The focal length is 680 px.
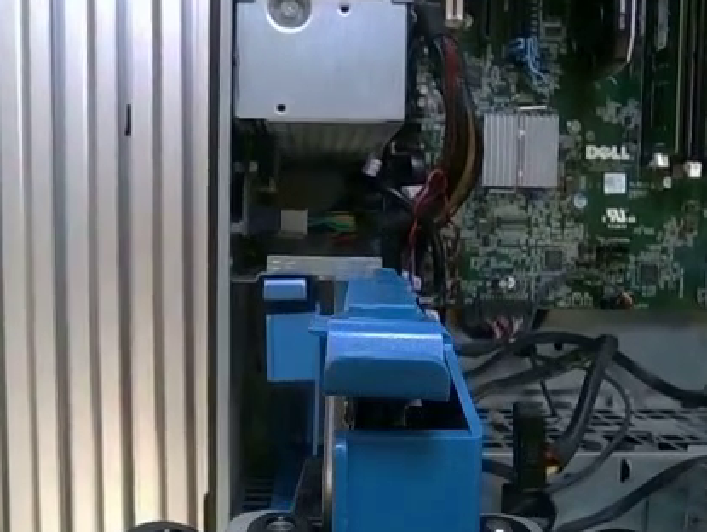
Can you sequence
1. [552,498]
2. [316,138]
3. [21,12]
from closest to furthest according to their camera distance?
[316,138] < [552,498] < [21,12]

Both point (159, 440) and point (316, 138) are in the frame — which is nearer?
point (316, 138)

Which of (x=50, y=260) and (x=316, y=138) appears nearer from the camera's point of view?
(x=316, y=138)

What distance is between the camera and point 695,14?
39.5cm

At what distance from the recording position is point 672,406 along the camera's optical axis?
0.41 meters

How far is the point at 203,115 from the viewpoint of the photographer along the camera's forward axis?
0.41 m

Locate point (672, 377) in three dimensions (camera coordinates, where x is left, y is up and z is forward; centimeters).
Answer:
(-19.8, -7.0, 42.8)

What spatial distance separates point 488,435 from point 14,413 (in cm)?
27.7

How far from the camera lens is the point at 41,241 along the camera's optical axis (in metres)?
0.40

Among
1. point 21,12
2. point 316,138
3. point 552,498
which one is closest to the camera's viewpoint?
point 316,138

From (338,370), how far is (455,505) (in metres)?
0.03

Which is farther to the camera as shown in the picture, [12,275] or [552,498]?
[12,275]

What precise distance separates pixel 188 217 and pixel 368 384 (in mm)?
326

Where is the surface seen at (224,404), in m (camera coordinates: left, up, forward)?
(0.048, -0.051, 0.245)

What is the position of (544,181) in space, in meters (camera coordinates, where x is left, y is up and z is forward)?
(-0.110, 0.049, 0.395)

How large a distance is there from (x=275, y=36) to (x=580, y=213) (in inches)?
9.25

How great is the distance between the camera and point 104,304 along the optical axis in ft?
1.32

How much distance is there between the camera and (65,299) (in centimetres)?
40.0

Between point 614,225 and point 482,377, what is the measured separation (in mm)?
119

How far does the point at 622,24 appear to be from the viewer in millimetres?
332

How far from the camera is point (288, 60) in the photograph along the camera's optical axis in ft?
0.80

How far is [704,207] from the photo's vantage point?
413 millimetres

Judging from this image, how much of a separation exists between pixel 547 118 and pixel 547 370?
0.490ft
